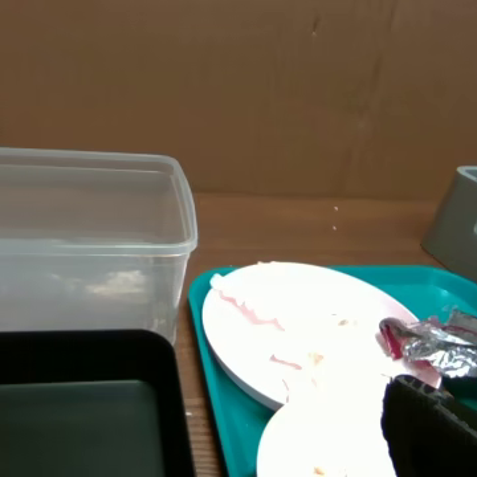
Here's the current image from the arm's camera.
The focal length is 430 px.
the black tray near column 80, row 408 offset from the fingertips along pointing direction (mm) ... 136
vertical error from the gripper's centerline to the black tray near column 80, row 408, wrist view (mm; use signs: + is down) ... 154
fingertips to the plate near column 277, row 306 along approach axis (mm) ... 250
